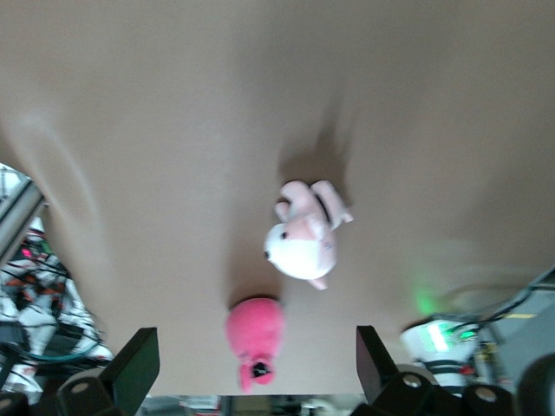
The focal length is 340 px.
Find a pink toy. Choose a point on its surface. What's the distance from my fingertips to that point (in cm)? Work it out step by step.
Where the fingertips would meet: pixel (257, 331), depth ≈ 16.4 cm
Pink toy: pixel (255, 324), depth ≈ 80.9 cm
Forward = object depth - fingertip depth = 80.9 - 16.4 = 64.5 cm
Right of the fingertips ≈ -4.8 cm
Down from the fingertips ≈ 21.9 cm
Total distance = sqrt(forward^2 + right^2 + down^2) = sqrt(64.5^2 + (-4.8)^2 + 21.9^2) = 68.3 cm
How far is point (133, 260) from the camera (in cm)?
75.3
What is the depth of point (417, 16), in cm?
42.5
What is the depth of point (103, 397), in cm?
9.9
